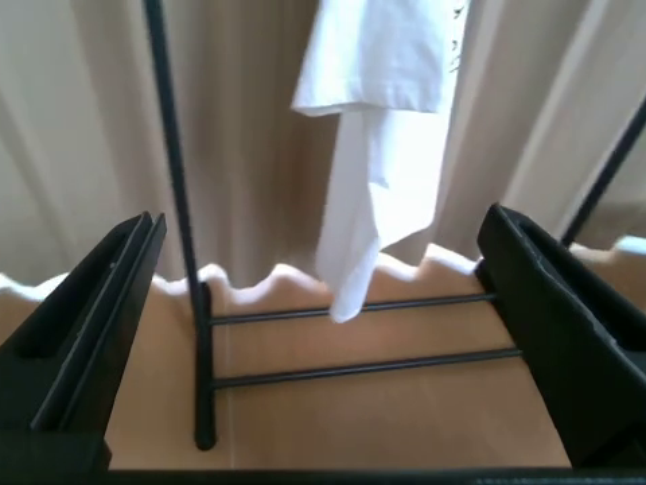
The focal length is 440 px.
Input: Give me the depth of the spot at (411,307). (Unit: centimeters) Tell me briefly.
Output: Along the camera's viewing axis, the spot at (411,307) is 114.2 cm out.
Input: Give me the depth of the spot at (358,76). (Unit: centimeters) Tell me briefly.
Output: Along the camera's viewing axis, the spot at (358,76) is 38.4 cm out.
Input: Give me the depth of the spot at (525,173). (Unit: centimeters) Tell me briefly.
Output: Along the camera's viewing axis, the spot at (525,173) is 105.8 cm out.
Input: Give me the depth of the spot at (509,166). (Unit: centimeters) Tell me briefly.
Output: Along the camera's viewing axis, the spot at (509,166) is 104.0 cm out.
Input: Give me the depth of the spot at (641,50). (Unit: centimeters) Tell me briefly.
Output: Along the camera's viewing axis, the spot at (641,50) is 89.4 cm out.
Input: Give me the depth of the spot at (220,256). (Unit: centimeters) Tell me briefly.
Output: Along the camera's viewing axis, the spot at (220,256) is 108.8 cm out.
